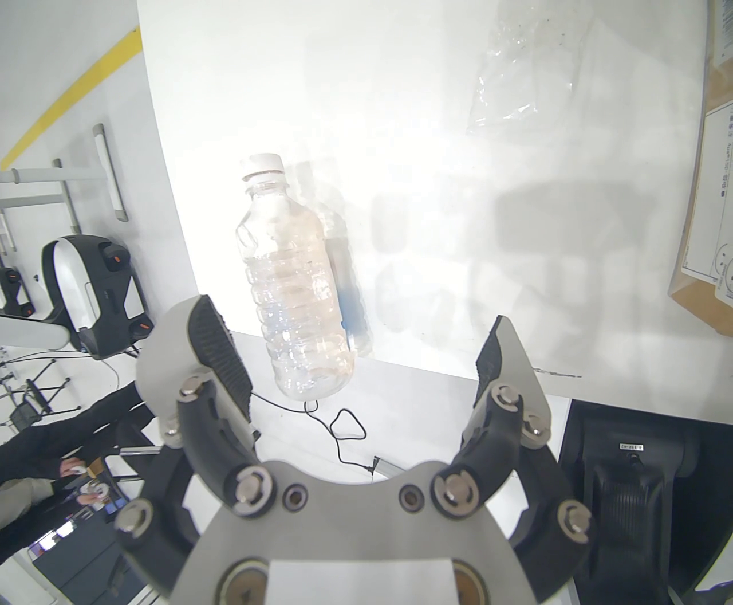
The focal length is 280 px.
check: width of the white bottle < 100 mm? Yes
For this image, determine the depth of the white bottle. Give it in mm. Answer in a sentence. The white bottle sits about 188 mm away.
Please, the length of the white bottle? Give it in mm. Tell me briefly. Roughly 180 mm at its longest.
